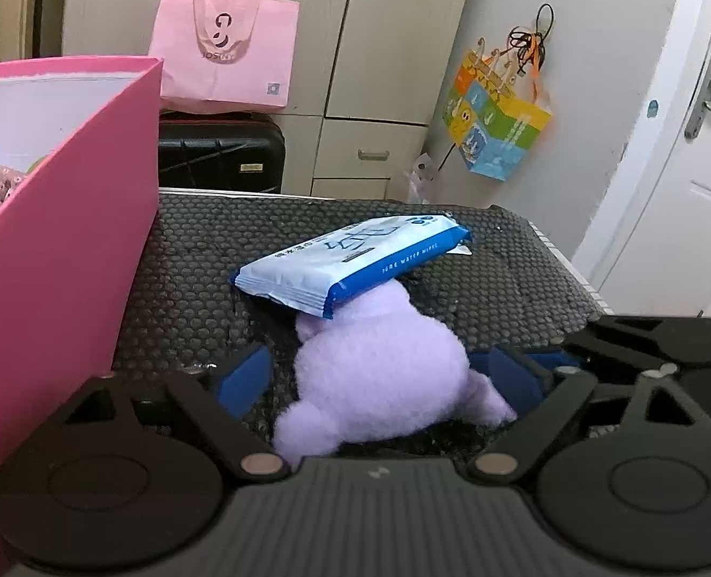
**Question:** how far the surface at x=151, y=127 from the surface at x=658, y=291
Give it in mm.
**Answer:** approx. 1174mm

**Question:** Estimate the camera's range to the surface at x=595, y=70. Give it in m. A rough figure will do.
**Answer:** approx. 0.58m

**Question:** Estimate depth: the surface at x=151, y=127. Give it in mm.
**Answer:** approx. 209mm

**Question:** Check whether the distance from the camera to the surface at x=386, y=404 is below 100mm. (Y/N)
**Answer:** N

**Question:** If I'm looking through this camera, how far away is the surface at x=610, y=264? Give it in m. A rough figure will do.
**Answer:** approx. 0.74m

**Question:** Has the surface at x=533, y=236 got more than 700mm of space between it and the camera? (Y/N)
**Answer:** N

